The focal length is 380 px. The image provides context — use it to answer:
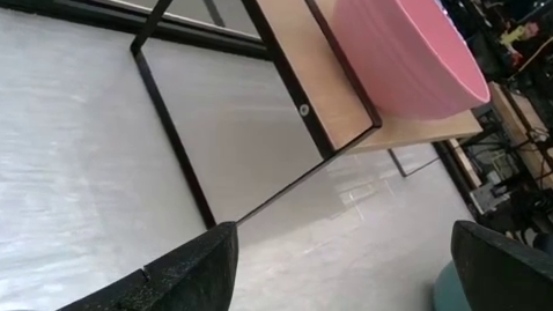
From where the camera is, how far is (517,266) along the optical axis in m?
0.072

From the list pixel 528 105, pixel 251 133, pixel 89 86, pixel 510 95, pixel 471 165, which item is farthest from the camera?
pixel 528 105

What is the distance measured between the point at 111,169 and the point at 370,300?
0.295m

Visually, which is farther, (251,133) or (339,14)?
(251,133)

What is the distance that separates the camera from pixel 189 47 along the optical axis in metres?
0.426

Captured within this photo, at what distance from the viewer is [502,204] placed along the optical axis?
736mm

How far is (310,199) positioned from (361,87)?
224mm

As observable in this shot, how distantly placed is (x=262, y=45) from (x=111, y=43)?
0.192 meters

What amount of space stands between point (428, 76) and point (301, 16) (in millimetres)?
98

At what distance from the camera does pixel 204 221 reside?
12.77 inches

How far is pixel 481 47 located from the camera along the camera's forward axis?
3.249m

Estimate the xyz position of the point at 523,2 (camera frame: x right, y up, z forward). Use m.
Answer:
(2.092, 1.298, 3.026)

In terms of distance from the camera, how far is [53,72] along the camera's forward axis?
0.310m

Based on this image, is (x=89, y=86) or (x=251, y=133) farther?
(x=251, y=133)

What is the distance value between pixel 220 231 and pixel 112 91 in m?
0.277

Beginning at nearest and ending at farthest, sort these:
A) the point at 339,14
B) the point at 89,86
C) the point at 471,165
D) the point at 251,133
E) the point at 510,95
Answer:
the point at 339,14, the point at 89,86, the point at 251,133, the point at 471,165, the point at 510,95

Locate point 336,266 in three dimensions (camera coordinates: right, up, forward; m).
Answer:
(0.065, -0.121, 0.397)

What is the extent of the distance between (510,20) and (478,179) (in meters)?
3.040

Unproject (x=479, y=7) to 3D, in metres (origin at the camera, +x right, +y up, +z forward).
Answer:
(1.794, 1.310, 3.196)

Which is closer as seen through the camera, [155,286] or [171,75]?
[155,286]

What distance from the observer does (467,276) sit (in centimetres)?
9.1

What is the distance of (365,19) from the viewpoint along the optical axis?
239 mm

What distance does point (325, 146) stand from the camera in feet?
0.786
